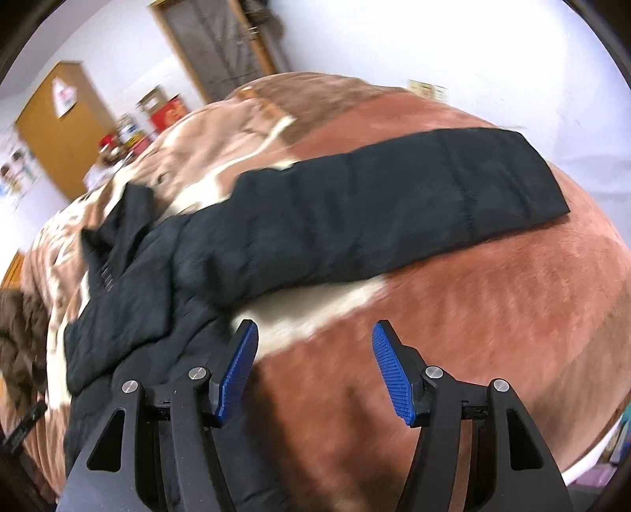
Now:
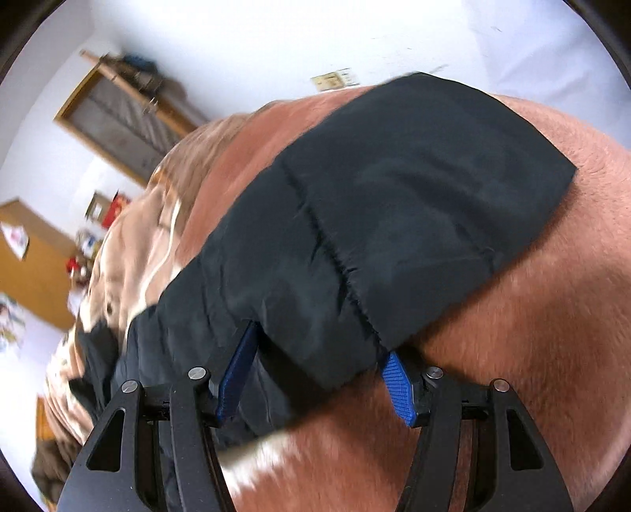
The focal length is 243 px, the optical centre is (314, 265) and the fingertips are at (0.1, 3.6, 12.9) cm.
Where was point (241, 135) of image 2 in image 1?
[384, 99]
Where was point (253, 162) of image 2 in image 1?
[400, 122]
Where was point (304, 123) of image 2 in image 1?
[441, 119]
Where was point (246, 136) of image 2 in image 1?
[389, 101]
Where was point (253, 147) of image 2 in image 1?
[396, 112]
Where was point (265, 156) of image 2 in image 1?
[412, 123]
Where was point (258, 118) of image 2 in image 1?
[397, 94]
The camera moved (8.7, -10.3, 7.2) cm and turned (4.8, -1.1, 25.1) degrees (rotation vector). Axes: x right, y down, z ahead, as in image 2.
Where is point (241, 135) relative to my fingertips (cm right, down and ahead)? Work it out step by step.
In image 1: (384, 99)
Lens distortion: too large to triangulate
Depth by eye ≈ 25.2 cm
Right of the camera ≈ -8.7 cm
Down from the camera ≈ -15.6 cm
From the fingertips = (right, down, depth) - fingertips = (-8.7, -15.6, 25.2) - (0.1, 3.6, 12.9) = (-8.8, -19.2, 12.3) cm
Would the fingertips close on that exact spot? no
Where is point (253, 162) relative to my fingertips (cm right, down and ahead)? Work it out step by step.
In image 1: (400, 122)
Lens distortion: too large to triangulate
Depth by eye ≈ 20.7 cm
Right of the camera ≈ -5.6 cm
Down from the camera ≈ -9.6 cm
From the fingertips = (right, down, depth) - fingertips = (-5.6, -9.6, 20.7) - (0.1, 3.6, 12.9) = (-5.7, -13.2, 7.8) cm
Would the fingertips close on that exact spot? no
